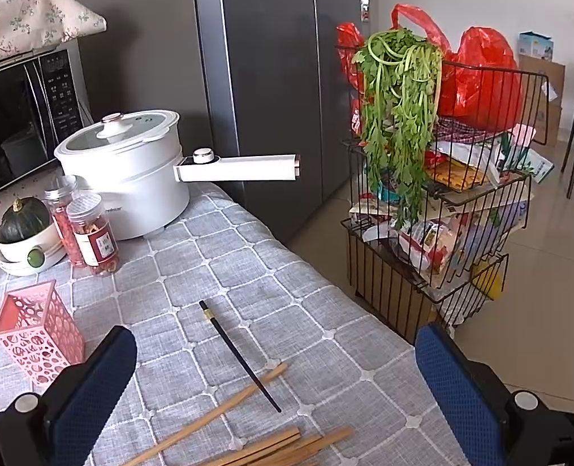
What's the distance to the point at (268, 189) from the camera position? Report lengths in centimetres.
87.7 centimetres
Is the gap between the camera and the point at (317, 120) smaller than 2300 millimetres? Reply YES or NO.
YES
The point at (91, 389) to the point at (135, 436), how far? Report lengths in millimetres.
277 millimetres
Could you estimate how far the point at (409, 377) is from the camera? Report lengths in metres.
0.320 metres
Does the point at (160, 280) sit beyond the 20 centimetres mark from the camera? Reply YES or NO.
YES
